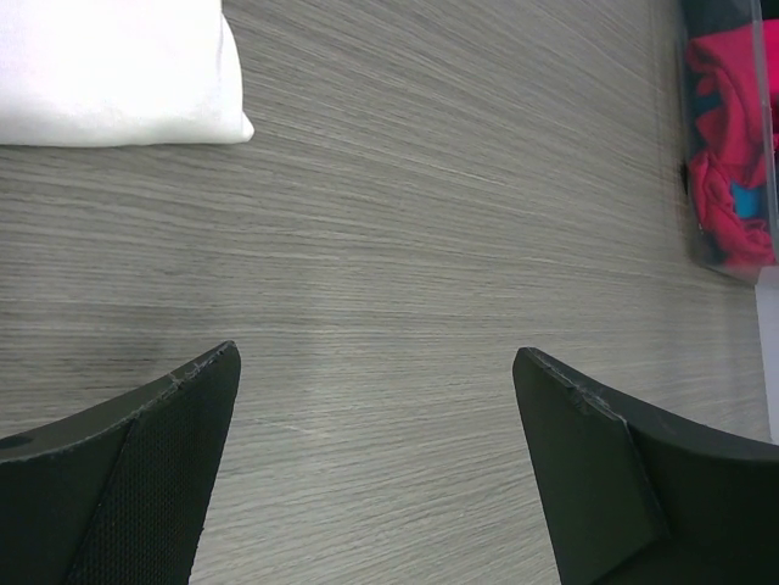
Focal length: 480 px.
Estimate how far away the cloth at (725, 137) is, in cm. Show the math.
True span ≈ 27.0 cm
Endpoints: (716, 33), (736, 263)
Span in the image = sqrt((736 - 716)^2 + (263 - 33)^2) = 231 px
Depth = focal length * true span / span in the image = 480 * 27.0 / 231 = 56.1 cm
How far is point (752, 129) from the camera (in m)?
0.53
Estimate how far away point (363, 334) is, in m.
0.26
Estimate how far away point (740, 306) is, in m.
0.62
